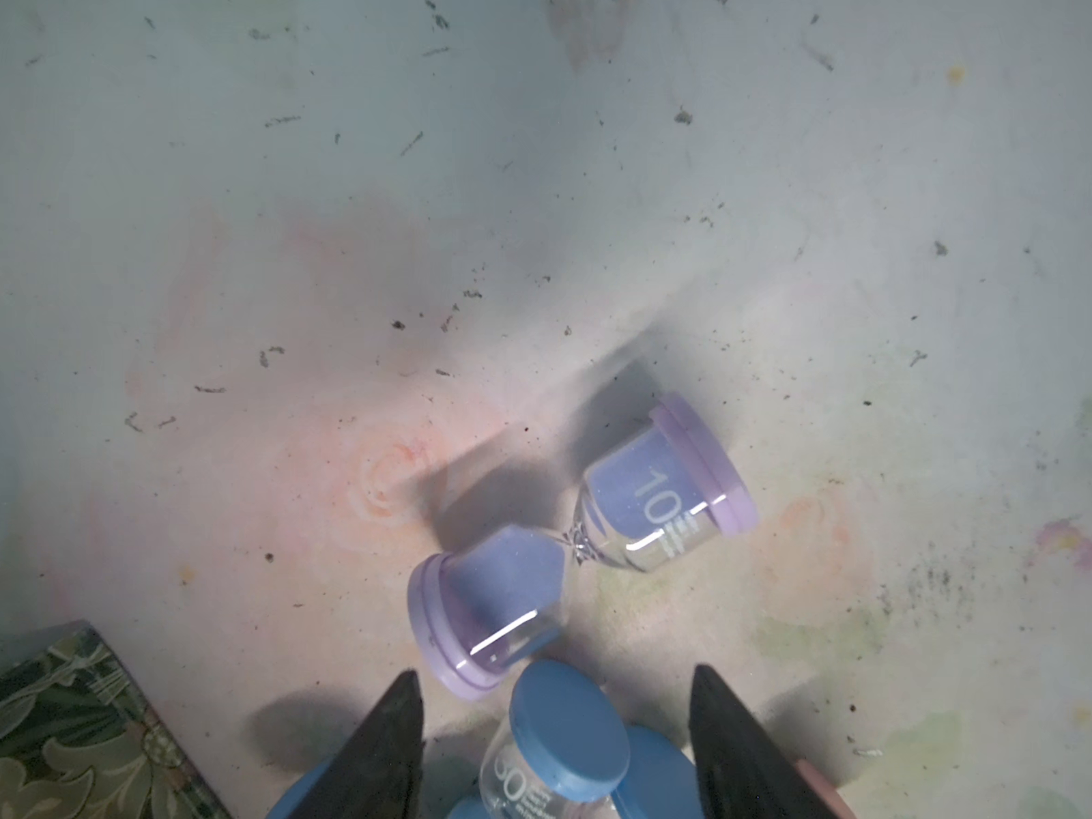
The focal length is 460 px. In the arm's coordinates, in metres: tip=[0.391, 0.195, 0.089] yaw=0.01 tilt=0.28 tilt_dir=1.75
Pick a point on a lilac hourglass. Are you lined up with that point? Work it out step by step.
Lilac hourglass: pixel (583, 547)
Spot straight below the gripper: (552, 554)
Gap right in the image ≈ 0.010 m
Gap up in the image ≈ 0.000 m
Image right, in the arm's axes = (cos(yaw), sin(yaw)) = (cos(0.01), sin(0.01)) = (1.000, 0.010)
Image up, in the arm's axes = (-sin(yaw), cos(yaw)) = (-0.010, 1.000)
Move = gap right × image right + gap up × image up = 0.010 × (1.000, 0.010) + 0.000 × (-0.010, 1.000) = (0.010, 0.000) m
Target = tip + move = (0.391, 0.195) + (0.010, 0.000) = (0.401, 0.195) m
Length of the move = √(0.010² + 0.000²) = 0.010 m
Lined up (within 0.02 m)? 0.010 < 0.02, so yes
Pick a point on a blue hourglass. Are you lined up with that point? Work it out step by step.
Blue hourglass: pixel (569, 723)
Spot straight below the gripper: (552, 554)
Gap right in the image ≈ 0.006 m
Gap up in the image ≈ -0.054 m
Image right, in the arm's axes = (cos(yaw), sin(yaw)) = (cos(0.01), sin(0.01)) = (1.000, 0.010)
Image up, in the arm's axes = (-sin(yaw), cos(yaw)) = (-0.010, 1.000)
Move = gap right × image right + gap up × image up = 0.006 × (1.000, 0.010) + (-0.054) × (-0.010, 1.000) = (0.007, -0.054) m
Target = tip + move = (0.391, 0.195) + (0.007, -0.054) = (0.398, 0.141) m
Length of the move = √(0.007² + (-0.054)²) = 0.054 m
Lined up (within 0.02 m)? 0.054 ≥ 0.02, so no
